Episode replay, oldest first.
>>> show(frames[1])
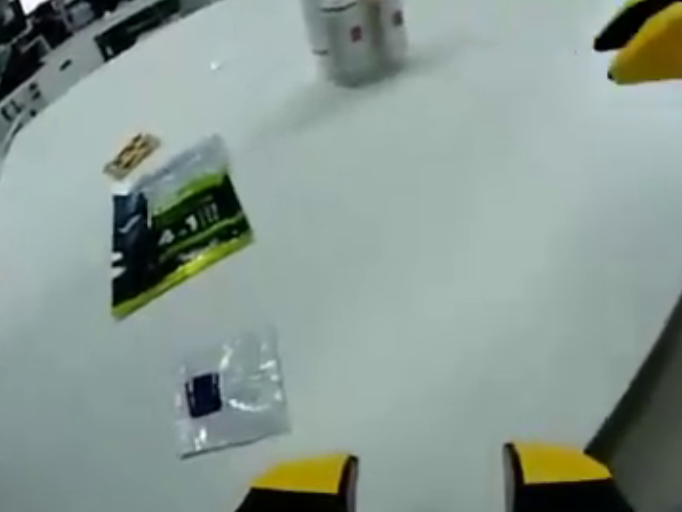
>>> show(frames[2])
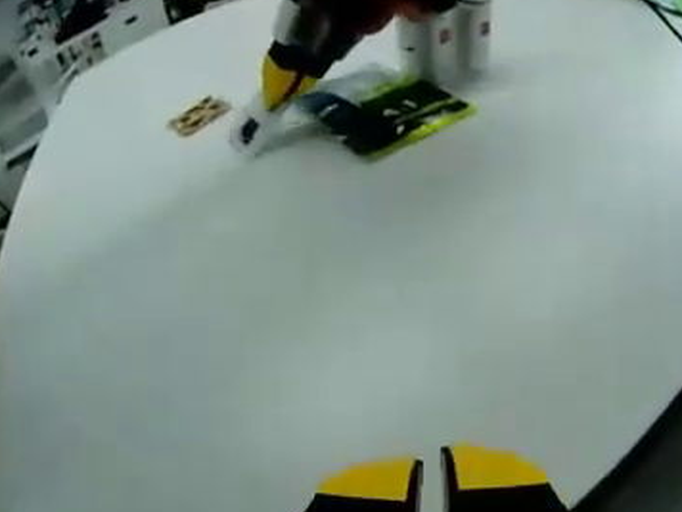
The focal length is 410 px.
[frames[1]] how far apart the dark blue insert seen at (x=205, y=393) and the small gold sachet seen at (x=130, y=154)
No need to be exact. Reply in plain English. roughly 314 millimetres
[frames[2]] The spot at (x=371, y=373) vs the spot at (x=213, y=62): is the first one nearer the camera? yes
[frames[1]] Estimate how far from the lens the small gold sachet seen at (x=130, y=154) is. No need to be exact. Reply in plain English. It's roughly 398 millimetres from the lens.
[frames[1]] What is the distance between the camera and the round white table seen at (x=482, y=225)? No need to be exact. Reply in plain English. Looks like 224 millimetres.
